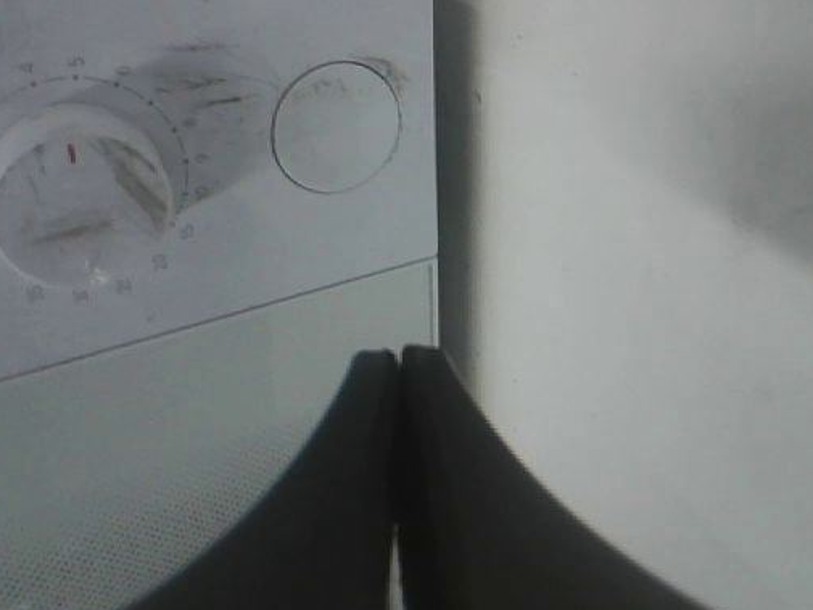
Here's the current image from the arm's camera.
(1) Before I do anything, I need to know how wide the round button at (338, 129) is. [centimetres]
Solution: Maybe 3 centimetres.
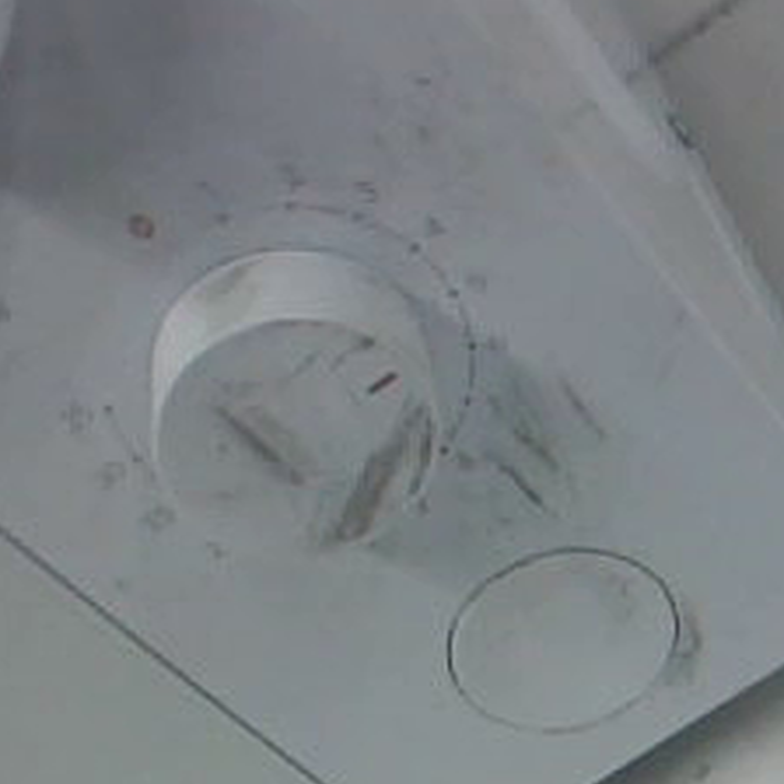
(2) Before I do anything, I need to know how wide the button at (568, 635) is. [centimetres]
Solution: Maybe 4 centimetres.
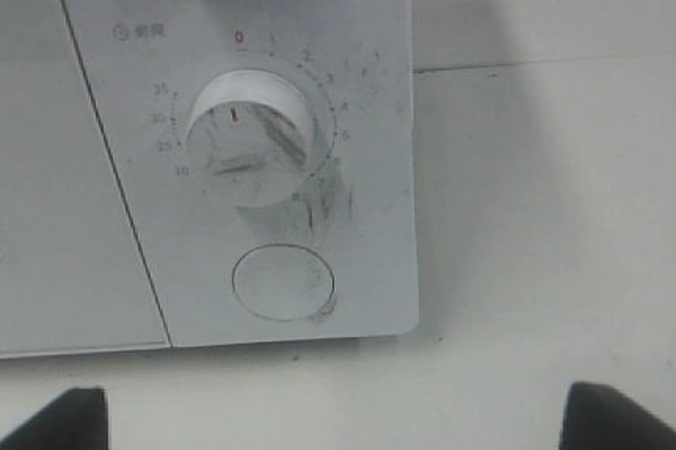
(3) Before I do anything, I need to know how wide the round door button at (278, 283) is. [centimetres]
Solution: Maybe 4 centimetres.
